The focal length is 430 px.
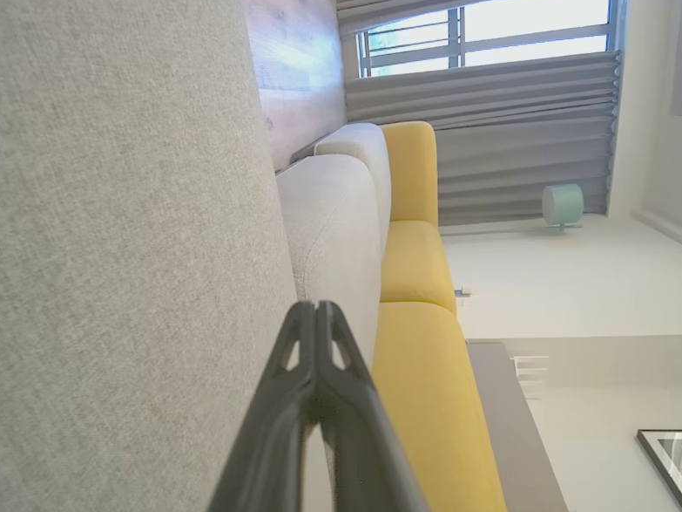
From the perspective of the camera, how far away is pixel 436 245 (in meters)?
2.453

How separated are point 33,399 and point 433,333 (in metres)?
1.501

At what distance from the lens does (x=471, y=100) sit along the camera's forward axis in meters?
3.465

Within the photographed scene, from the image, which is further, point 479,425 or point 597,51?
point 597,51

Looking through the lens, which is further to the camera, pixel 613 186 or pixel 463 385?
pixel 613 186

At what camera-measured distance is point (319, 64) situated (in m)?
2.531

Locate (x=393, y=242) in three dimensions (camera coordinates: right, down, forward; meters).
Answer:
(0.294, -0.077, 2.475)

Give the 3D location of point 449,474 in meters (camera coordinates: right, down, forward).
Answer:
(0.244, 0.489, 0.942)

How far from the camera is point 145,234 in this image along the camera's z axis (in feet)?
0.568

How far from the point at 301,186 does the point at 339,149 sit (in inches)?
31.65

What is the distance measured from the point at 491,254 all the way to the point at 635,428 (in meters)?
1.493

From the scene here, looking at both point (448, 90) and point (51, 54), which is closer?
point (51, 54)

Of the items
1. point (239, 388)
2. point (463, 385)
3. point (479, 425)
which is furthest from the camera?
point (463, 385)

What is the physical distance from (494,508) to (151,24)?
1041mm

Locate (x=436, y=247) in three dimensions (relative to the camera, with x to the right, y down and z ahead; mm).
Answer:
(527, -45, 2418)

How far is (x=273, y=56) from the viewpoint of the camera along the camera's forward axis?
5.371 feet

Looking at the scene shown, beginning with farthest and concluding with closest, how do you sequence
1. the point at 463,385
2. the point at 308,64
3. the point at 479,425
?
the point at 308,64, the point at 463,385, the point at 479,425

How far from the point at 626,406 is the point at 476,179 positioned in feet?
7.213

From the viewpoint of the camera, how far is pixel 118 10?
6.78 inches

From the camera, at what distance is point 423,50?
3.542m

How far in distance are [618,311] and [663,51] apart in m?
2.138

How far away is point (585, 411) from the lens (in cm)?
188.2

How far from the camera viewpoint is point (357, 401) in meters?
0.071
